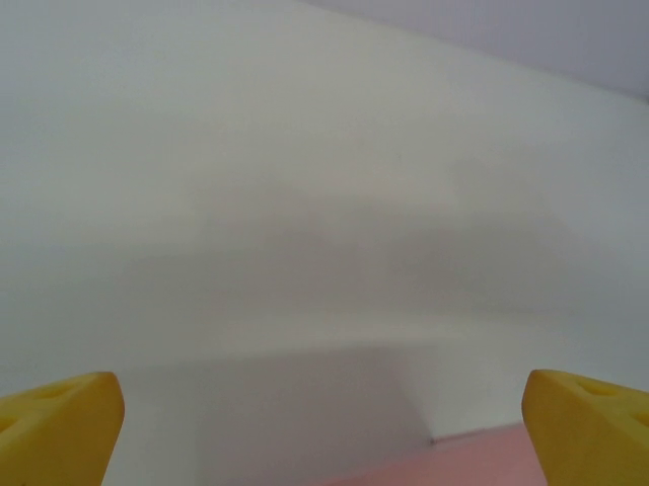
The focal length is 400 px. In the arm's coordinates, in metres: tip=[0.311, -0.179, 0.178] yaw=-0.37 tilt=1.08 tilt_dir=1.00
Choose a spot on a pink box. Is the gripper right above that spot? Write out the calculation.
Pink box: at (456, 458)
Where the gripper would land: (226, 454)
Offset right in the picture ≈ 0.153 m
Offset up in the picture ≈ 0.003 m
Picture right, in the arm's axes = (cos(yaw), sin(yaw)) = (cos(-0.37), sin(-0.37)) = (0.932, -0.362)
Picture up, in the arm's axes = (-sin(yaw), cos(yaw)) = (0.362, 0.932)
Move = offset right × picture right + offset up × picture up = 0.153 × (0.932, -0.362) + 0.003 × (0.362, 0.932) = (0.144, -0.053) m
Goal = tip + move = (0.311, -0.179) + (0.144, -0.053) = (0.455, -0.232) m
Distance to move = √(0.144² + (-0.053)²) = 0.153 m
Lined up (within 0.02 m)? 0.153 ≥ 0.02, so no
